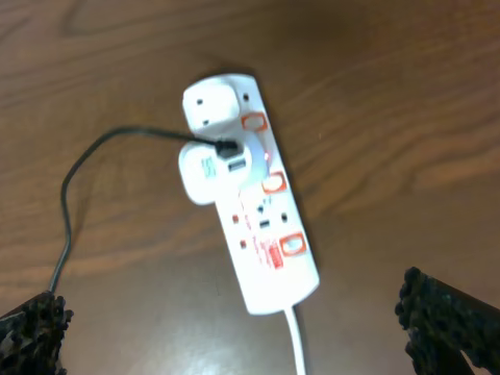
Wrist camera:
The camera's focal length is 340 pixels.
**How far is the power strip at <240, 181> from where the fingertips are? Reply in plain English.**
The gap from the gripper tips to the power strip at <240, 181> is around 0.171 metres.

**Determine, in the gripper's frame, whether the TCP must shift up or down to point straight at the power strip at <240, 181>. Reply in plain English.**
In gripper coordinates, pointing straight at the power strip at <240, 181> requires the gripper to move down.

